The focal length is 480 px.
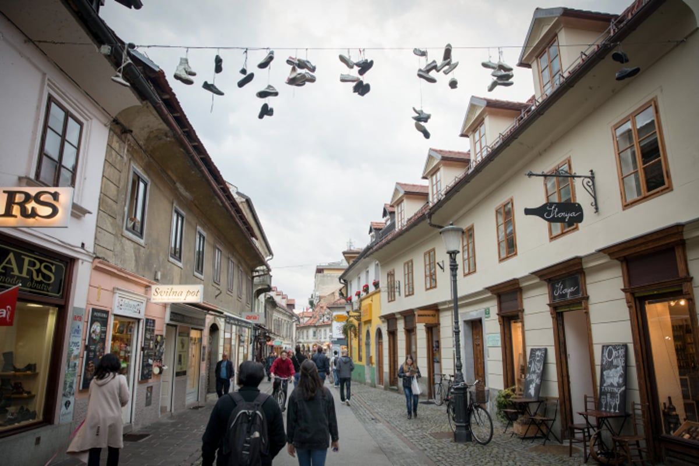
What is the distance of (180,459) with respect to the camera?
7.78 meters

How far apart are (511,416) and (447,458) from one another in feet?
9.90

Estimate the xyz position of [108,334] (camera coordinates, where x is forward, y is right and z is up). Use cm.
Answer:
(898, -453, -191)

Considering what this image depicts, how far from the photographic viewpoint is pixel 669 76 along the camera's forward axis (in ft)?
23.2

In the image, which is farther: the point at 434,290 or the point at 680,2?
the point at 434,290

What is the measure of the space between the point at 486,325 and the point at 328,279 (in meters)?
60.5

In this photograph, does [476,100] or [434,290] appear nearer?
[476,100]

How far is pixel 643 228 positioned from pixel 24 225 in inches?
329

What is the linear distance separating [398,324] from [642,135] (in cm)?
1527

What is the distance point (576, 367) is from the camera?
9.55 meters

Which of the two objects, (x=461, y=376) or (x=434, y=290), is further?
(x=434, y=290)

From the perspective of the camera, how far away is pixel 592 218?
8.73 metres

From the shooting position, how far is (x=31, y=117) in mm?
6660

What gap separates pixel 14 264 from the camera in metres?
6.38

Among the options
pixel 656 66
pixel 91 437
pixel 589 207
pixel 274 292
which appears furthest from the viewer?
pixel 274 292

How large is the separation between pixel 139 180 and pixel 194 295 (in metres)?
2.78

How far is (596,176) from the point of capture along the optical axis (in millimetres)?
8672

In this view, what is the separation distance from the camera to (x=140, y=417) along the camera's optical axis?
1057 cm

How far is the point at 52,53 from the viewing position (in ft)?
22.9

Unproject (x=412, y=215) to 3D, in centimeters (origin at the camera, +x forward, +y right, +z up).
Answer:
(2100, 275, 78)

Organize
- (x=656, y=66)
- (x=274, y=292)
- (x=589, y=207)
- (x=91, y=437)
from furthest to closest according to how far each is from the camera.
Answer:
(x=274, y=292), (x=589, y=207), (x=656, y=66), (x=91, y=437)

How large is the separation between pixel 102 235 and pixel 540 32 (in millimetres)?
9851

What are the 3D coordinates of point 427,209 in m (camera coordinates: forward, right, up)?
(17.11, 2.79, 0.82)
